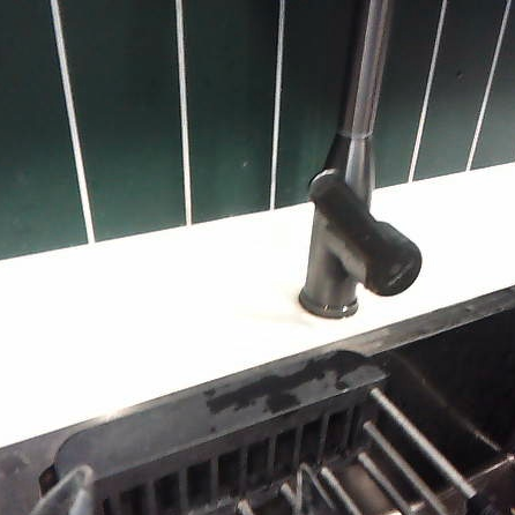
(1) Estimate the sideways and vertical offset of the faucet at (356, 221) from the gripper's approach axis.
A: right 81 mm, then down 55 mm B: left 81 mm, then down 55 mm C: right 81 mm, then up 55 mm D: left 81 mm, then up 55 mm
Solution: A
